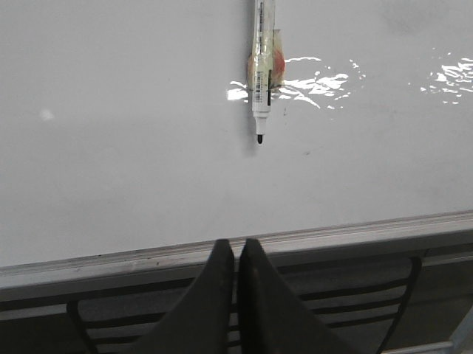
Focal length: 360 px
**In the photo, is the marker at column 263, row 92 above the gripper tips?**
yes

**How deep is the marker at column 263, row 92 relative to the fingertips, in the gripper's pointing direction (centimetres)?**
18.4 cm

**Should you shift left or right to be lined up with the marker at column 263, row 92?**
right

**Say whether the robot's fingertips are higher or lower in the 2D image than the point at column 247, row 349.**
higher

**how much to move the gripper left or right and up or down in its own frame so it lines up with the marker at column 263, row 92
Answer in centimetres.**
2.3 cm right, 2.4 cm up

